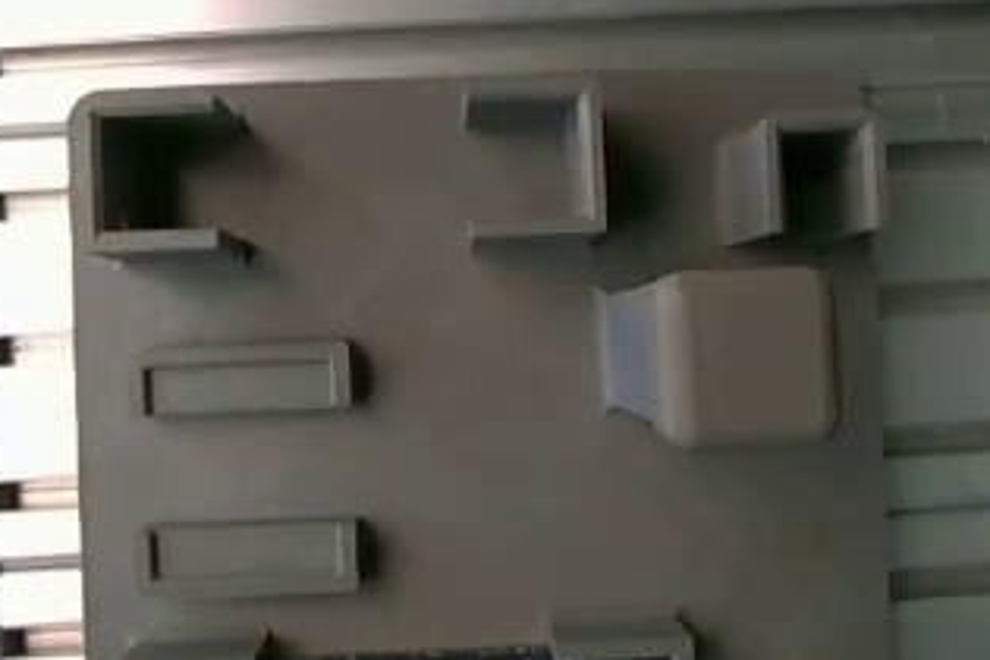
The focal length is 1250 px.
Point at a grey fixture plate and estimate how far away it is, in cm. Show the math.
Location: (526, 520)
Endpoints: (83, 497), (881, 472)
Size in pixels = sqrt((881 - 83)^2 + (497 - 472)^2) = 798 px
Actual size ≈ 21.6 cm
Depth = focal length * actual size / size in pixels = 1250 * 21.6 / 798 = 33.8 cm
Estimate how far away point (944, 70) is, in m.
0.349
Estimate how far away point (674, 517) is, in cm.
33.7
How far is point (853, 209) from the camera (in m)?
0.311
